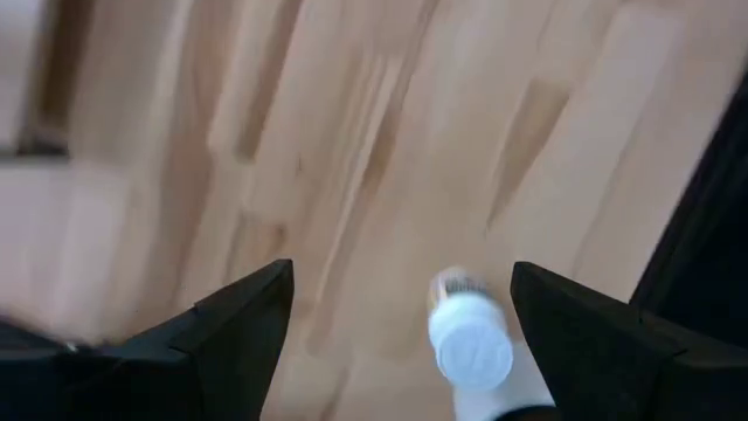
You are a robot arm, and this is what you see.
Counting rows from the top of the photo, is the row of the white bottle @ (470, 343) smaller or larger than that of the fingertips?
larger

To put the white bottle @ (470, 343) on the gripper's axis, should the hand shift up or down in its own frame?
down

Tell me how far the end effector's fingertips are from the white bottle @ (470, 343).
168 mm

